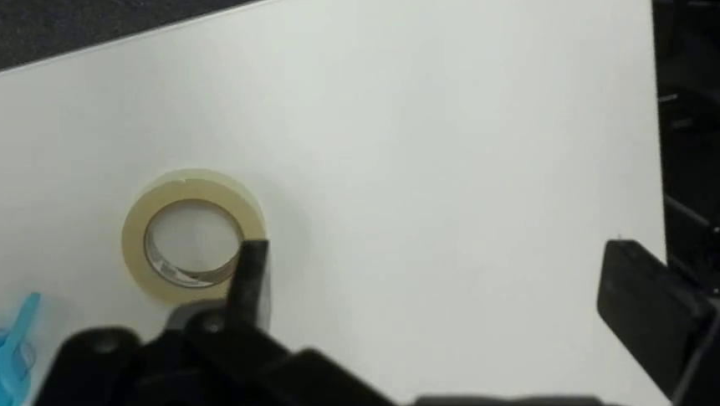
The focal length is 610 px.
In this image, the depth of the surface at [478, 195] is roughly 52.5cm.
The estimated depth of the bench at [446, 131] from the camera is 50.0cm.
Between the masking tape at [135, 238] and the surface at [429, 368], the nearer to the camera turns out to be the masking tape at [135, 238].
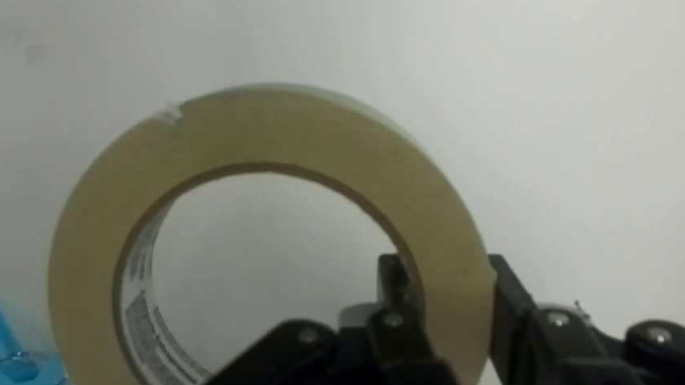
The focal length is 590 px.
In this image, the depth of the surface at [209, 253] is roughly 31.2cm.
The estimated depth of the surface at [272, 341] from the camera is 11.7cm.
